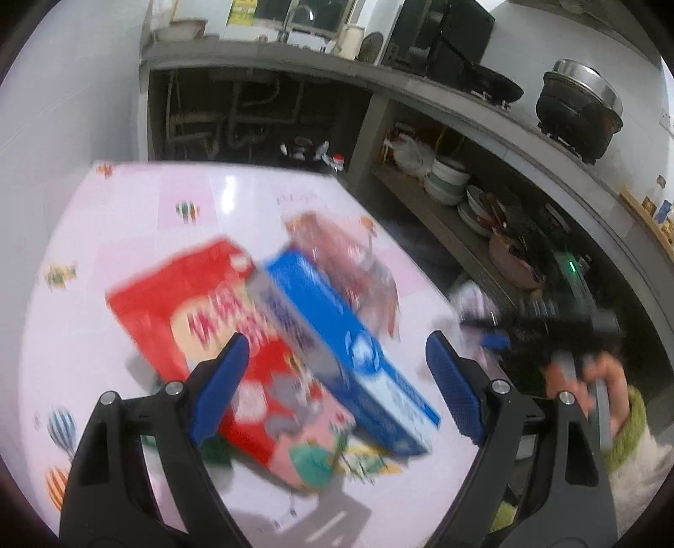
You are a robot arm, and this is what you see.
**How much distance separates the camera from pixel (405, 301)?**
approximately 33.3 centimeters

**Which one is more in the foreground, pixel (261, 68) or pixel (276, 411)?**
pixel (276, 411)

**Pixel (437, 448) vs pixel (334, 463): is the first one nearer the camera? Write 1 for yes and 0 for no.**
0

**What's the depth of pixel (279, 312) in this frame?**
approximately 18.6 centimeters

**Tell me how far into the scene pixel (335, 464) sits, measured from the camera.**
approximately 15.1 centimeters

